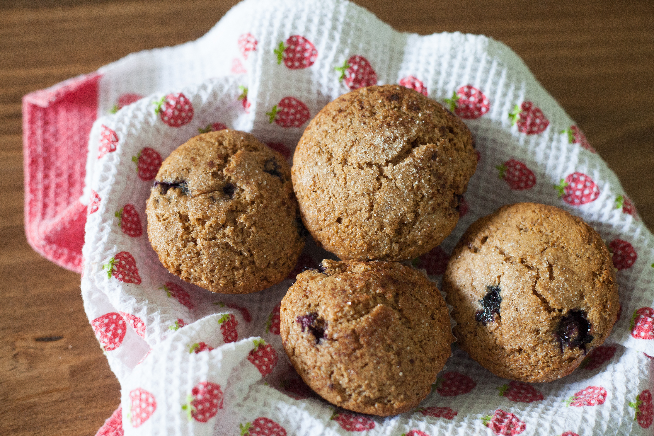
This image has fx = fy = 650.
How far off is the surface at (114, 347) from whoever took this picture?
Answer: 25.8 cm, roughly.
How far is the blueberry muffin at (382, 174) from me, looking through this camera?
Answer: Depth: 24.8 cm.
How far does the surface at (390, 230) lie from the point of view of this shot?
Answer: Somewhere near 24.8 cm.
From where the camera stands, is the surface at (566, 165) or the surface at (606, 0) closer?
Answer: That's the surface at (566, 165).
